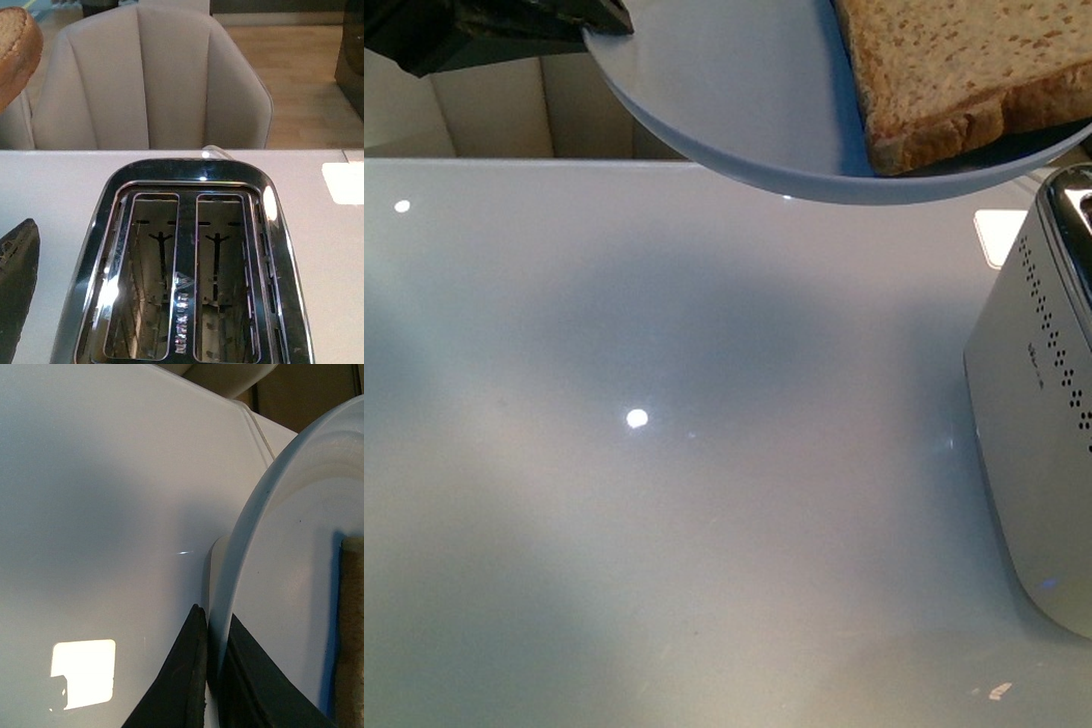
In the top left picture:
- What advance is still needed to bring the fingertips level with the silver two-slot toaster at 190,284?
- I'd say 108 mm.
